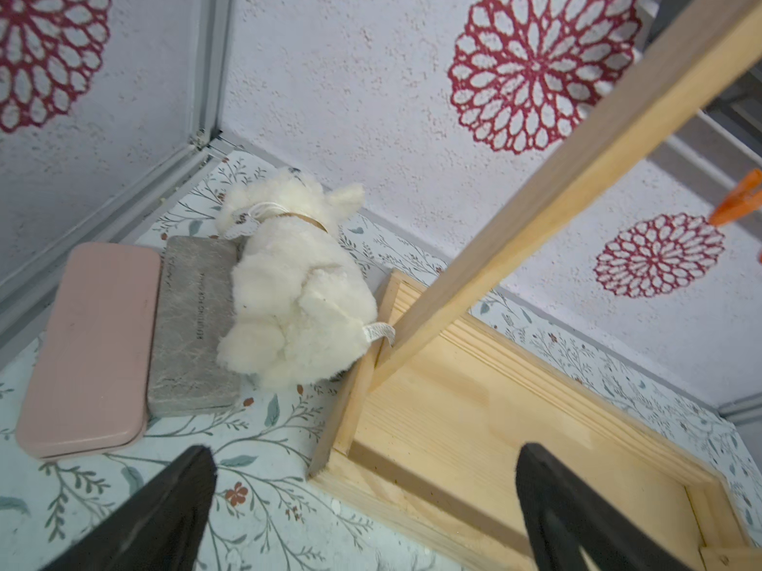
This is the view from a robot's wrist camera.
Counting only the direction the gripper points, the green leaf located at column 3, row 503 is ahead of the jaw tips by 59 mm.
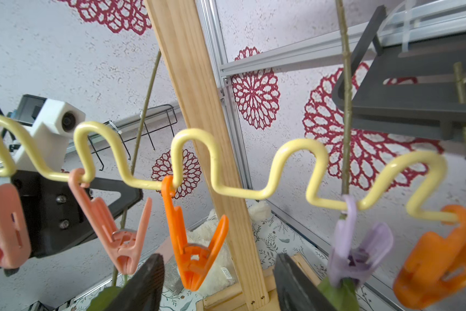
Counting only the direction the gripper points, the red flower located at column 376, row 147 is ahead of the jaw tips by 217 mm.
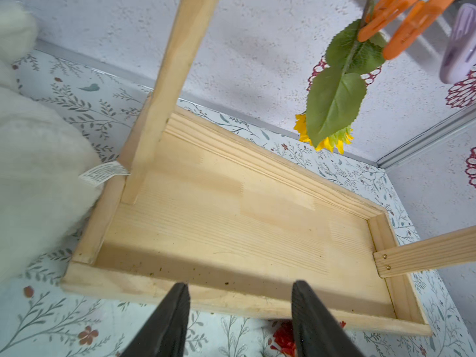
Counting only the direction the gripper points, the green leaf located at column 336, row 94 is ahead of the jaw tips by 176 mm.
